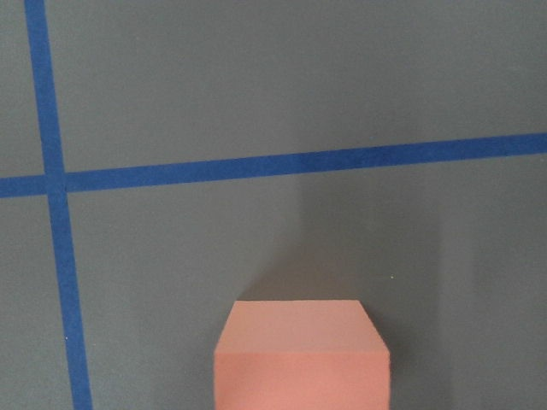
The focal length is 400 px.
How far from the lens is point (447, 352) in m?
0.20

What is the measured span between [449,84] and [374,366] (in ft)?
0.44

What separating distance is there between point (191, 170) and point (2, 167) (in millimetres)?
96

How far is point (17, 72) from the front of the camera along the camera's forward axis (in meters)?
0.19

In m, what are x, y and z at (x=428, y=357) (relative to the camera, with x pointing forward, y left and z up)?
(0.201, -0.079, -0.077)

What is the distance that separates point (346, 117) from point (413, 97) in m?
0.03

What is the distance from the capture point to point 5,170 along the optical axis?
0.20 meters

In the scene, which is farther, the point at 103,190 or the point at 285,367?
the point at 103,190

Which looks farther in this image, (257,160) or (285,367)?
(257,160)

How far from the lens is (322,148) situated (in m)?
0.19

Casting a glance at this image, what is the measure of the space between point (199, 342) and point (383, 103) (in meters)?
0.15

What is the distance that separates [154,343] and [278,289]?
7.0 centimetres

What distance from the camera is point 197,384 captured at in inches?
8.10

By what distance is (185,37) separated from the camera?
19.1 cm

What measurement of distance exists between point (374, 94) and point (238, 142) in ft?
0.23

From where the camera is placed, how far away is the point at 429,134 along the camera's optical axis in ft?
0.63

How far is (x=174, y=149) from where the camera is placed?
0.20 metres

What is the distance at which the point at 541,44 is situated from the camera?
0.19 m

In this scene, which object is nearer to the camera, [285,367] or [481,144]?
[285,367]

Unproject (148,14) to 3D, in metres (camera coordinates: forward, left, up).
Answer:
(0.191, 0.060, 0.093)

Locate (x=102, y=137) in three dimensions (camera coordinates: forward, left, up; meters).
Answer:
(0.196, 0.085, 0.034)
